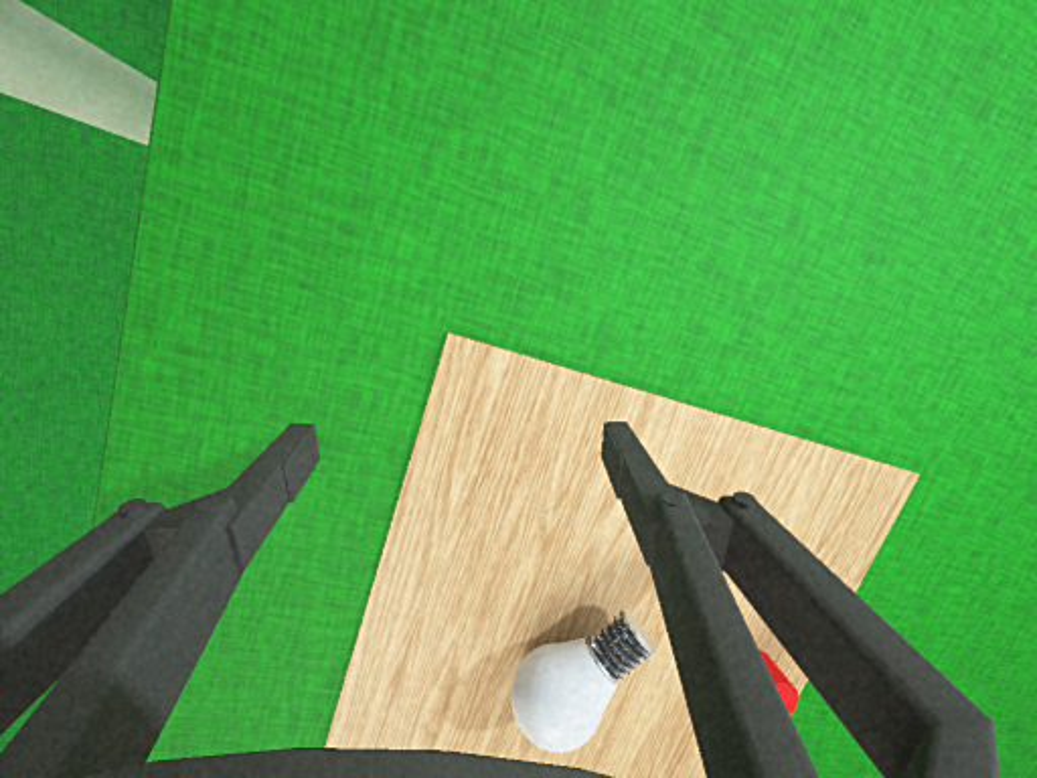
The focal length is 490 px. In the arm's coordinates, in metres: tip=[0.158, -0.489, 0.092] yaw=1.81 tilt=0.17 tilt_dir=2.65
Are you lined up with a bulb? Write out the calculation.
Bulb: at (576, 683)
Going straight down, the gripper lands at: (452, 369)
Gap right in the picture ≈ 0.055 m
Gap up in the picture ≈ -0.150 m
Picture right, in the arm's axes = (cos(yaw), sin(yaw)) = (cos(1.81), sin(1.81)) = (-0.237, 0.972)
Picture up, in the arm's axes = (-sin(yaw), cos(yaw)) = (-0.972, -0.237)
Move = gap right · picture right + gap up · picture up = 0.055 · (-0.237, 0.972) + (-0.150) · (-0.972, -0.237) = (0.133, 0.089) m
New position = tip + move = (0.158, -0.489) + (0.133, 0.089) = (0.291, -0.400) m
Length of the move = √(0.133² + 0.089²) = 0.160 m
Lined up (within 0.02 m)? 0.160 ≥ 0.02, so no
